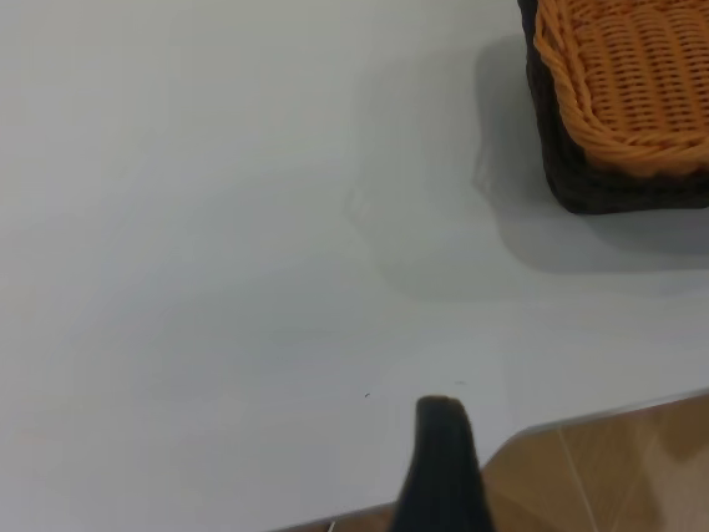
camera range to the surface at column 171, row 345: 50 cm
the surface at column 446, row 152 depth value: 56 cm
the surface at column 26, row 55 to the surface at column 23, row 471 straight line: 32 cm
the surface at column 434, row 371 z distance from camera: 49 cm
